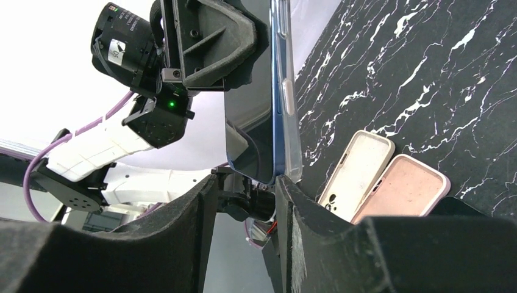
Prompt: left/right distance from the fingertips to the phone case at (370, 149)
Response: right 6.9in

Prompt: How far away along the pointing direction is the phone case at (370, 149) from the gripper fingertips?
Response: 6.5in

